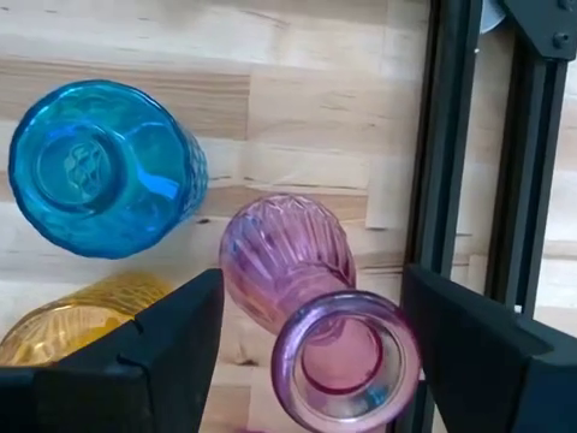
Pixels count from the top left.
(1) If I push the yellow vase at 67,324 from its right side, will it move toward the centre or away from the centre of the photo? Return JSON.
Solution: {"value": "away from the centre"}
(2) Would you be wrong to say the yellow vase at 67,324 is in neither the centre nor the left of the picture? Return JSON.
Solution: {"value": "yes"}
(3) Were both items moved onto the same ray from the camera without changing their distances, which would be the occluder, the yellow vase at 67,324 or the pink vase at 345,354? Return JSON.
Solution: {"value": "the pink vase"}
